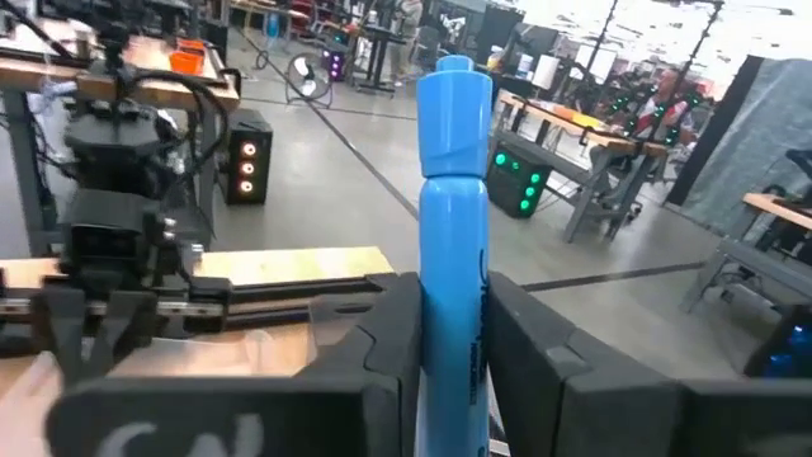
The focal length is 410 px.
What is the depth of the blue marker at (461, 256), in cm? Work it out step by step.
Real span ≈ 1.6 cm
Edges: (420, 256), (487, 256)
Span in the image = 487 - 420 = 67 px
Distance from the camera = focal length · real span / span in the image = 410 · 1.6 / 67 = 9.8 cm
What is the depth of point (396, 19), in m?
5.20
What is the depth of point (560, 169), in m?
3.32
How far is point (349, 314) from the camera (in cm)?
57.3
